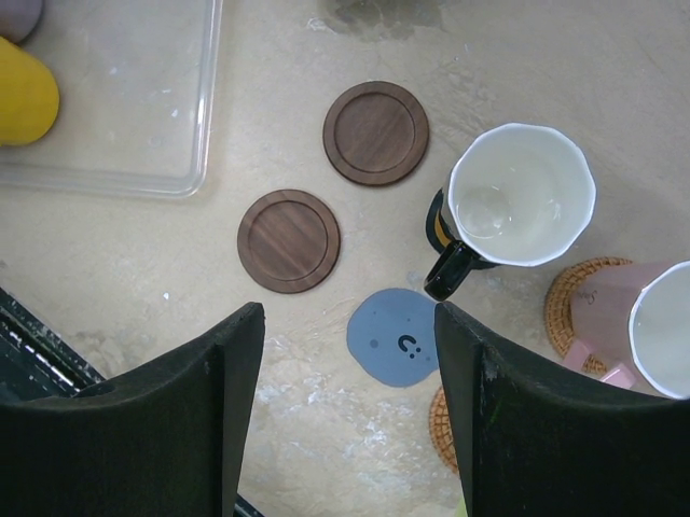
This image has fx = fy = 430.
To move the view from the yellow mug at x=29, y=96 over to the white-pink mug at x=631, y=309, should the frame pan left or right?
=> right
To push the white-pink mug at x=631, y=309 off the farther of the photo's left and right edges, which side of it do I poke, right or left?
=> right
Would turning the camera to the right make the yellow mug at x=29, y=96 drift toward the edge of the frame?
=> yes
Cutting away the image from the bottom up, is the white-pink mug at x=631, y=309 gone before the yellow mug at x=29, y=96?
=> yes
